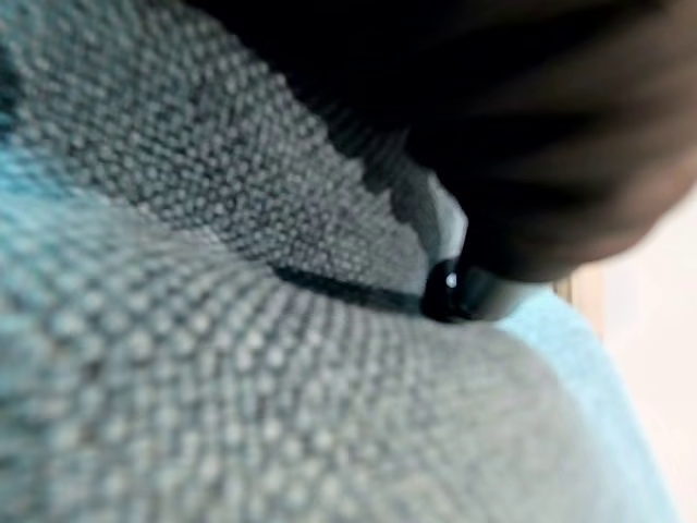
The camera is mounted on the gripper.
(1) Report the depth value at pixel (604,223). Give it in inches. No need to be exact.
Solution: 2 in
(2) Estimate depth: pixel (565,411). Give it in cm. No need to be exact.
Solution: 10 cm
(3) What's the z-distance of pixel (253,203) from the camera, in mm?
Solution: 72 mm
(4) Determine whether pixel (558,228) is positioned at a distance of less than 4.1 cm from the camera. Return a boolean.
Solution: false
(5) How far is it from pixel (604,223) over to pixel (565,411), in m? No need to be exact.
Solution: 0.07 m
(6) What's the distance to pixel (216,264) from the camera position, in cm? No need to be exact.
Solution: 6 cm
